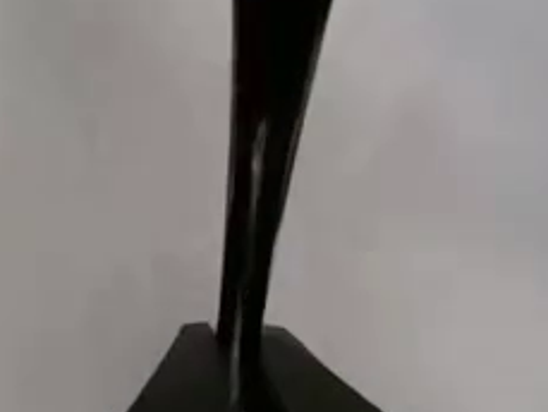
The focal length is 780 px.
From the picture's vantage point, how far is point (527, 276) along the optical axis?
0.185 meters

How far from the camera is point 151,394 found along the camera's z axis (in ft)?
0.263

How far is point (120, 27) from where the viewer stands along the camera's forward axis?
0.492 ft

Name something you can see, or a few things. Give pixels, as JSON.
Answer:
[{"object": "thin dark utensil handle", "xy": [276, 8]}]

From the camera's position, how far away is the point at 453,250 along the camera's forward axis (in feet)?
0.588

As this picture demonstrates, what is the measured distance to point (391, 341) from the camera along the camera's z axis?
0.182 m

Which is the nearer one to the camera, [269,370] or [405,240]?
[269,370]

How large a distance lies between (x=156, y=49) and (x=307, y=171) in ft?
0.133

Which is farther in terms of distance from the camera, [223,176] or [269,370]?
[223,176]

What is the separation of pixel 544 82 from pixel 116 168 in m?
0.092

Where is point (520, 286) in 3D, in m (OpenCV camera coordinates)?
(0.055, 0.018, 0.186)

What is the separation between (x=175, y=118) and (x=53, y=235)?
0.115 ft

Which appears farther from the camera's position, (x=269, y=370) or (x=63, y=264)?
(x=63, y=264)

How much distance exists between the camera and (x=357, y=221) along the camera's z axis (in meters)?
0.172

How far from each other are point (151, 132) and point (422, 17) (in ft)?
0.194

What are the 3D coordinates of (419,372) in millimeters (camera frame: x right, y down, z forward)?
(33, 39, 186)

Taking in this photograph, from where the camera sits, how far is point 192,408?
0.077 metres

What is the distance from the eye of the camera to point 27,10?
14.5 centimetres
